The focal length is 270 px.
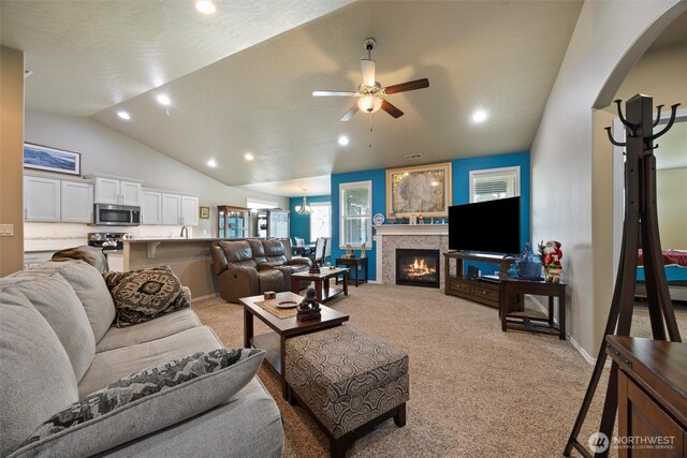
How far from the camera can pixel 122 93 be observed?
400 centimetres

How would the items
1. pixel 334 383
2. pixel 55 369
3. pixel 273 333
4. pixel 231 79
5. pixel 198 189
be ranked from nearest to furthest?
pixel 55 369
pixel 334 383
pixel 273 333
pixel 231 79
pixel 198 189

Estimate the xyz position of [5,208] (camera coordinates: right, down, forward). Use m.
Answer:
(-3.19, -0.19, 2.53)

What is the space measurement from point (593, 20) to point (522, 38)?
671mm

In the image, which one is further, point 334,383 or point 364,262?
point 364,262

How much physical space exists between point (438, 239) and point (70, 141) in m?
7.19

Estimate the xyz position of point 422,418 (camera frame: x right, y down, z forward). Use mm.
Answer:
(461, 1111, 1565)

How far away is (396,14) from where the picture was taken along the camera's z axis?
2.62 meters

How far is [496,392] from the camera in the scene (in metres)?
1.82

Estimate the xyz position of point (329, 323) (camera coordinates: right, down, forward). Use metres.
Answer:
(-0.10, 0.65, 1.84)

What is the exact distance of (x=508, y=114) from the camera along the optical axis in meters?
3.84

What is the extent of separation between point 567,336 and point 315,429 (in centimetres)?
269

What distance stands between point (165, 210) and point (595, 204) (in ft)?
24.6

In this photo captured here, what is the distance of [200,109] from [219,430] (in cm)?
499

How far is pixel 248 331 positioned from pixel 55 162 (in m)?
5.33

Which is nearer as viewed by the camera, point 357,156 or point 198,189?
point 357,156

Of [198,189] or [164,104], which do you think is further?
[198,189]

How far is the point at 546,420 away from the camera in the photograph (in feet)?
5.09

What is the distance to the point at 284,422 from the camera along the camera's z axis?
5.11 ft

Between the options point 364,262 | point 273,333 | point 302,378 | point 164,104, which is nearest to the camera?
point 302,378

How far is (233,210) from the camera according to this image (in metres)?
7.91

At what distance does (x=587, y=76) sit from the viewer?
7.43 feet

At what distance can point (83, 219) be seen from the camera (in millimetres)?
4957
